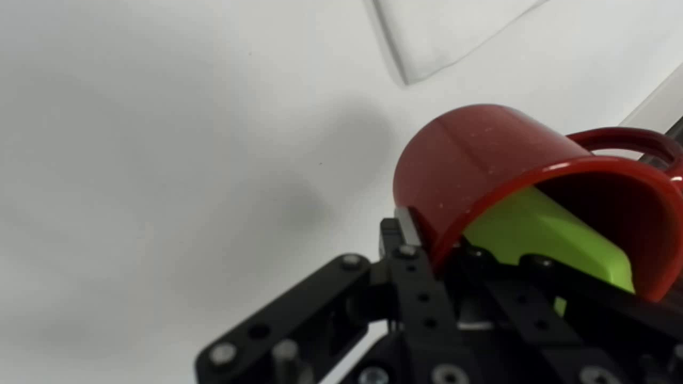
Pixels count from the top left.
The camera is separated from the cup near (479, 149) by 13.9 cm.
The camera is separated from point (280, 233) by 29.6 cm.
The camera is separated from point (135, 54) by 19.7 cm.
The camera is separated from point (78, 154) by 20.7 cm.
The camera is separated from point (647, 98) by 46.2 cm.
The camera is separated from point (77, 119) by 19.9 cm.
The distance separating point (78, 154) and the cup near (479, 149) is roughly 20.0 cm.
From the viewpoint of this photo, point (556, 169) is 11.7 cm away.
